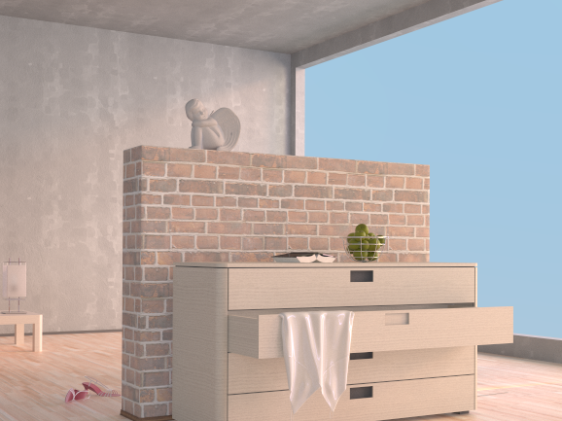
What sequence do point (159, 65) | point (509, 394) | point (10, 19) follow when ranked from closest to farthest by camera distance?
point (509, 394) < point (10, 19) < point (159, 65)

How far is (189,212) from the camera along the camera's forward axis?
3.37m

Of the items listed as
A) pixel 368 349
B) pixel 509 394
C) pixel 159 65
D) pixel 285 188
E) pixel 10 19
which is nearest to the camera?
pixel 368 349

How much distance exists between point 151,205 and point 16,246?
368 cm

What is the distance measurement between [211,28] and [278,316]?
4.67 m

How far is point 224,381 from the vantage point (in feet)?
9.55

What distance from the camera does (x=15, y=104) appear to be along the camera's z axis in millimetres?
6652

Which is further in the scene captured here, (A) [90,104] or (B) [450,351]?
(A) [90,104]

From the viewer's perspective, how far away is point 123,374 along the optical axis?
133 inches

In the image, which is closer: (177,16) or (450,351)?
(450,351)

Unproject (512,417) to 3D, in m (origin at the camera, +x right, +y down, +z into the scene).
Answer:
(0.92, 0.82, 3.42)

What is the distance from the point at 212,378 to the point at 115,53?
15.4 feet

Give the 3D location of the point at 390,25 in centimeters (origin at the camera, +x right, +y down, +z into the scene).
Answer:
(83, -141, 670)

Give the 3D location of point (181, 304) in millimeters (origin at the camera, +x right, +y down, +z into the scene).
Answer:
(-371, 351, 3182)

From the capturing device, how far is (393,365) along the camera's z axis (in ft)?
10.7

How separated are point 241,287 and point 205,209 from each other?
0.55 m

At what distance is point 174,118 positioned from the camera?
7.34 meters

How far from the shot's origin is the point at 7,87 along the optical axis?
663 centimetres

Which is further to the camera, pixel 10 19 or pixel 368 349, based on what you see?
pixel 10 19

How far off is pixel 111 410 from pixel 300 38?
4.59 metres

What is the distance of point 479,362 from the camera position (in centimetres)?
519

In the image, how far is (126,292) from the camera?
337 centimetres

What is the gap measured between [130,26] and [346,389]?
15.1ft
